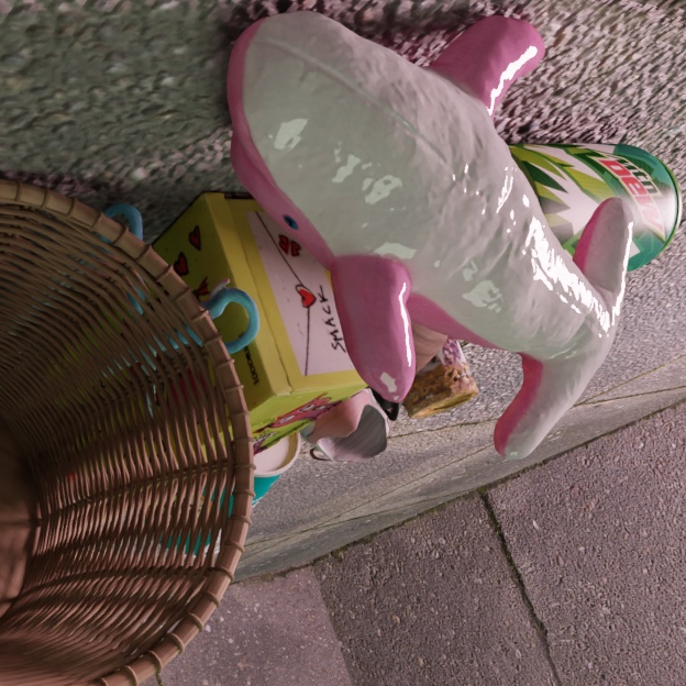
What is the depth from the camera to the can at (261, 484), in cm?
90.6
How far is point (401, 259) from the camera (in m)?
0.42
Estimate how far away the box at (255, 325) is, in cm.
60.7
